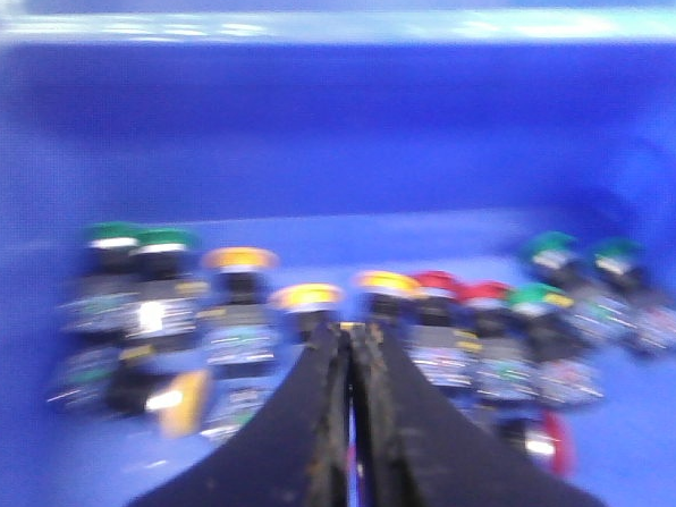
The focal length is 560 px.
how about the spot at 140,171, is it farther than 600 mm from the camera
(Y/N)
N.
how about the spot at 120,261, is it farther than 200 mm from the camera
(Y/N)
Y.
how about the spot at 592,68, is it farther than 200 mm from the camera
(Y/N)
Y.
how about the spot at 246,354, is it farther than 200 mm from the camera
(Y/N)
Y.
how about the spot at 334,16, is it farther than 600 mm from the camera
(Y/N)
N.
how about the spot at 84,152, is it farther than 200 mm from the camera
(Y/N)
Y.
How far off is the spot at 405,237 from whoever took this picture? Roughly is fine.
407 mm.
